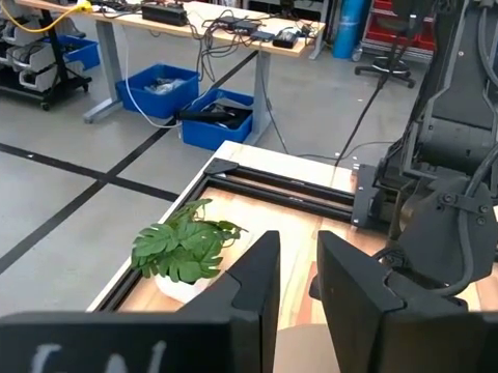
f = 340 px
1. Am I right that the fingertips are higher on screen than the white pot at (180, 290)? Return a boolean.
True.
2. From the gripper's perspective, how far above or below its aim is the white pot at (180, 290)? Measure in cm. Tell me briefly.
That's 23.8 cm down, gripper frame.
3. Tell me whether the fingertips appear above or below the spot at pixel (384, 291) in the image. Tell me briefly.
In the image, the fingertips are above the spot at pixel (384, 291).
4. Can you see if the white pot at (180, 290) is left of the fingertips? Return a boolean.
true
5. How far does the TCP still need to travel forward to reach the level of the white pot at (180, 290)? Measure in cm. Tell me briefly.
About 29.6 cm along the axis.
